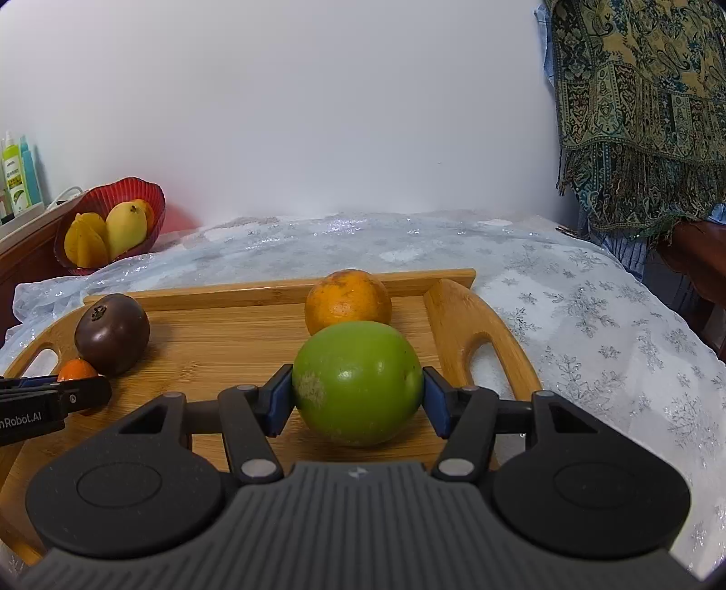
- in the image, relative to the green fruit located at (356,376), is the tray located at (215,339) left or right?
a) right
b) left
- b)
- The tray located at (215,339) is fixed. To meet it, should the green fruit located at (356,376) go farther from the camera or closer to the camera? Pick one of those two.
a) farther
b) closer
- a)
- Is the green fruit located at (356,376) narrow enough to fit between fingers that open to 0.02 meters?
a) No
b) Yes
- a)
